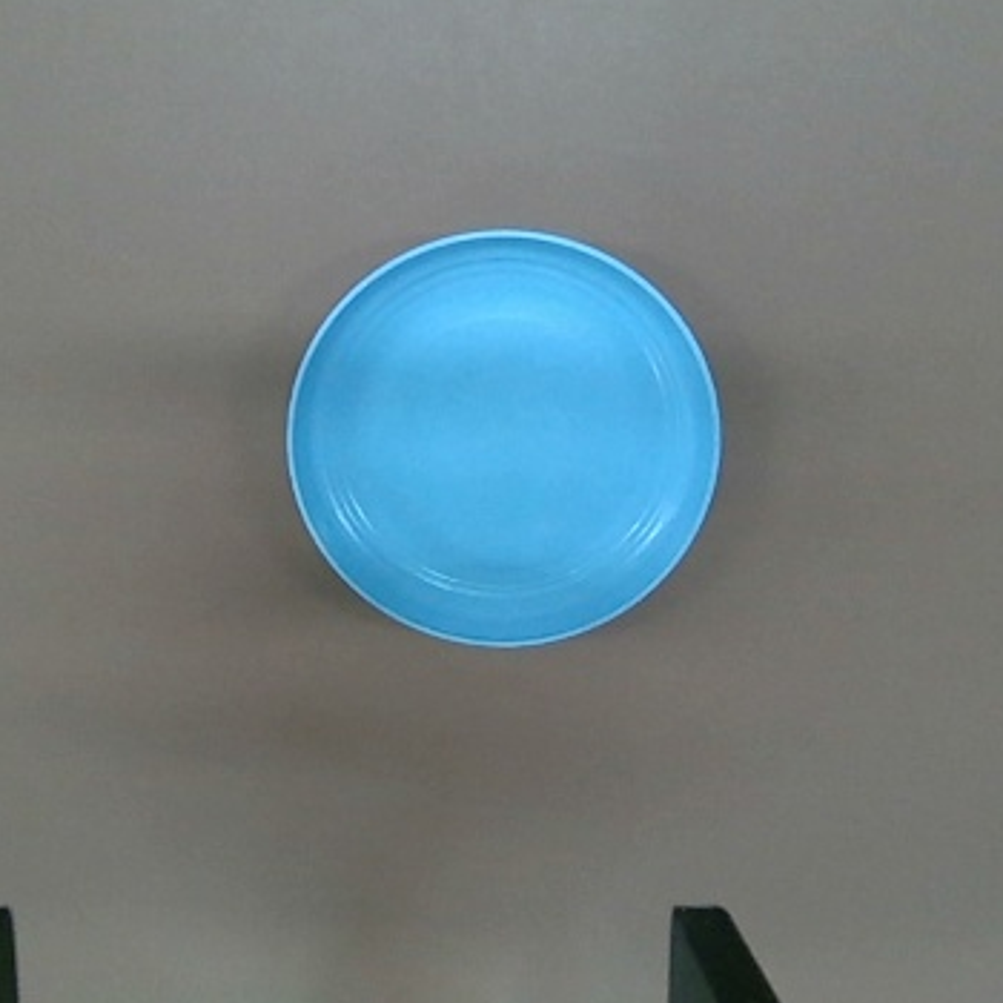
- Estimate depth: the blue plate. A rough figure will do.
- Approximately 53 cm
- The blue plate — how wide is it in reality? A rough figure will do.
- Approximately 20 cm
